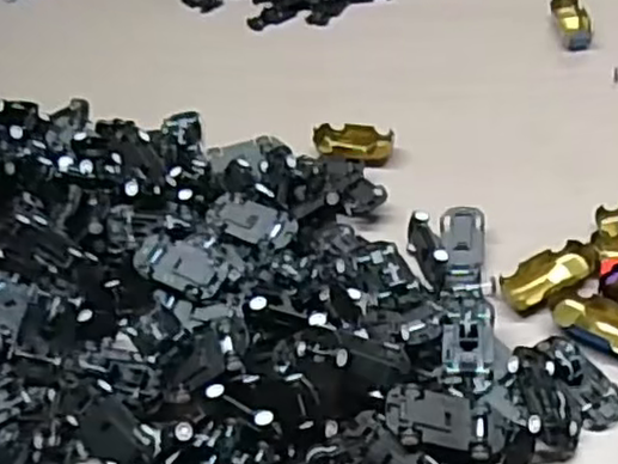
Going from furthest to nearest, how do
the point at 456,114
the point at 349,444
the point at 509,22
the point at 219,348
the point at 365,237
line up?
the point at 509,22 → the point at 456,114 → the point at 365,237 → the point at 219,348 → the point at 349,444

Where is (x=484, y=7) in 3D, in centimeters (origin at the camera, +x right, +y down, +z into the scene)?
(16.9, -21.4, 75.4)

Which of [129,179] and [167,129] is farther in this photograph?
[167,129]

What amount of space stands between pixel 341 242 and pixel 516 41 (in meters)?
0.299

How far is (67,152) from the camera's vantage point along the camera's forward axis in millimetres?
636

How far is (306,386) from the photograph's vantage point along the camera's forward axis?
1.338 ft

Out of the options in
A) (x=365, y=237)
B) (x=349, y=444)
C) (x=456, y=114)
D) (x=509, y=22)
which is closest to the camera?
(x=349, y=444)

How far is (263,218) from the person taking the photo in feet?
1.808

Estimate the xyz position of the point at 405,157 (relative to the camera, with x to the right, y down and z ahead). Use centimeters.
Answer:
(7.8, -5.9, 62.9)

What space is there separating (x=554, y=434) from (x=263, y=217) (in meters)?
0.248

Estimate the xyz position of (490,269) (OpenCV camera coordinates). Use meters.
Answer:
(0.121, 0.025, 0.514)

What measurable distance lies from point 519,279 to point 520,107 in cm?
21.0

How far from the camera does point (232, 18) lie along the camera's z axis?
0.806 m

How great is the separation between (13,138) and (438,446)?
1.393ft

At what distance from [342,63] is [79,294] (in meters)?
0.342

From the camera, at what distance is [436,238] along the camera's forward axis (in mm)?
510

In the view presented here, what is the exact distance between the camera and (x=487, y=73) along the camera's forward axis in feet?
2.289

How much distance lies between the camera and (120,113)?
0.706 metres

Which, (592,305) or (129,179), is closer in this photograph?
(592,305)

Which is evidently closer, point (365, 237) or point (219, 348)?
point (219, 348)

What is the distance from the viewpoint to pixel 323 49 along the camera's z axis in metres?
0.755

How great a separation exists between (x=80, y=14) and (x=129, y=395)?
509mm

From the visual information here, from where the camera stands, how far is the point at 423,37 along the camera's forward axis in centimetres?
74.6
